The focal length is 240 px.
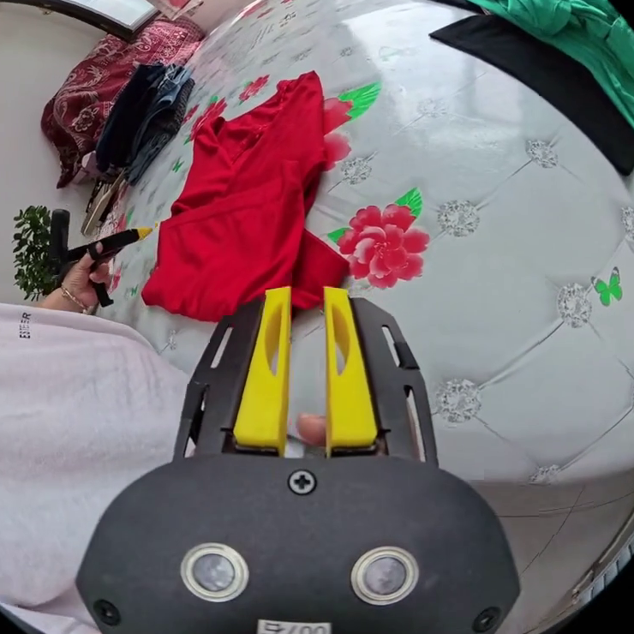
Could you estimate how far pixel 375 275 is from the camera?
0.195 m

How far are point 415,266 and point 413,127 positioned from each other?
0.148m

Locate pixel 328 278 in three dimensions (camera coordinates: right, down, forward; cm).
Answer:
(1.0, -3.3, 20.9)

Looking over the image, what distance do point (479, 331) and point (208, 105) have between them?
73.0cm

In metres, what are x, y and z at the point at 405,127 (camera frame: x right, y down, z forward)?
(0.095, -0.188, 0.187)

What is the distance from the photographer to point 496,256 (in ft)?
0.491

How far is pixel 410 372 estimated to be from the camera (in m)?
0.080

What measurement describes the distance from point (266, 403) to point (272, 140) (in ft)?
1.057

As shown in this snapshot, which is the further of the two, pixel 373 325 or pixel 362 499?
pixel 373 325

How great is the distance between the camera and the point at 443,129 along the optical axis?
0.169m

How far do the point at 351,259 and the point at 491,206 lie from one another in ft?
0.422

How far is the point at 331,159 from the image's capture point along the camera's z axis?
22.6 cm

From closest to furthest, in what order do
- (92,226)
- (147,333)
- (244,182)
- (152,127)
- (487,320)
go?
(487,320) < (244,182) < (147,333) < (152,127) < (92,226)

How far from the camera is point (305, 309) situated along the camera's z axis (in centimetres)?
22.5

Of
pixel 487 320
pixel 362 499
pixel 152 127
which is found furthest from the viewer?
pixel 152 127

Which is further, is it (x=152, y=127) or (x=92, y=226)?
(x=92, y=226)

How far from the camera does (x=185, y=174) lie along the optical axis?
407 mm

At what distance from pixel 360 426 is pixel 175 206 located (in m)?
0.443

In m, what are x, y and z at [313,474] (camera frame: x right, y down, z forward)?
(0.000, 0.036, 0.049)

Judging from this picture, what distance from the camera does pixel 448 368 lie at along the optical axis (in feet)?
0.526

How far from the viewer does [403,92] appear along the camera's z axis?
18.7cm

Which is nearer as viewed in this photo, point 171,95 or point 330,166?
point 330,166

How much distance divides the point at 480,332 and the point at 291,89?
1.330 feet
